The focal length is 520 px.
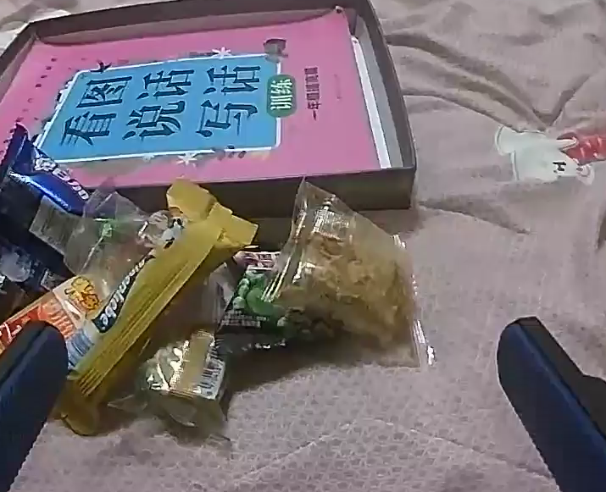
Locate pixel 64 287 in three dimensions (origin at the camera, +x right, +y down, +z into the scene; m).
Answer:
(-0.109, 0.022, 0.223)

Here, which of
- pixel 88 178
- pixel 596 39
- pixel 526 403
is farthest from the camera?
pixel 596 39

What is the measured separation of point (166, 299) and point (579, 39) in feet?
1.205

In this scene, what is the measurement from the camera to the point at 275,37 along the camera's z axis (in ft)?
1.302

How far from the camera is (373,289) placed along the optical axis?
0.210 meters

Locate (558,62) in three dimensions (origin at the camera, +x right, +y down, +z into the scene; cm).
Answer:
(19.9, -13.5, 34.8)

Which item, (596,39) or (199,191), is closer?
(199,191)

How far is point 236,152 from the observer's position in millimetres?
310

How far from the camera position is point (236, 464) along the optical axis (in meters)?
0.187

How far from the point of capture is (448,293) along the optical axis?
0.234 m

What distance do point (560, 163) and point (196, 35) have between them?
1.007ft

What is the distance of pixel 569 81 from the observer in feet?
1.103

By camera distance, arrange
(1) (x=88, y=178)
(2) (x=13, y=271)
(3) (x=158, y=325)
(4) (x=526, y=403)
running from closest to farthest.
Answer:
(4) (x=526, y=403) < (3) (x=158, y=325) < (2) (x=13, y=271) < (1) (x=88, y=178)

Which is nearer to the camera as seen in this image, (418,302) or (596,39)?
(418,302)

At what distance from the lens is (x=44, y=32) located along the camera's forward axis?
404mm

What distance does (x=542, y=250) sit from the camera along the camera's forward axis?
242 millimetres

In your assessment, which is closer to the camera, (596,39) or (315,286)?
(315,286)

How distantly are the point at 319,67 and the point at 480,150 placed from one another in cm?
13.8

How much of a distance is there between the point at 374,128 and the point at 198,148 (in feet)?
0.361

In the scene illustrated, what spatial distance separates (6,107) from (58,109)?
0.052 meters

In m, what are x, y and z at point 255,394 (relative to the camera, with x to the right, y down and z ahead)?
(-0.019, 0.061, 0.208)

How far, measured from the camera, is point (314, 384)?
21.0cm

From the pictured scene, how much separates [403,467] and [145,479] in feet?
0.323
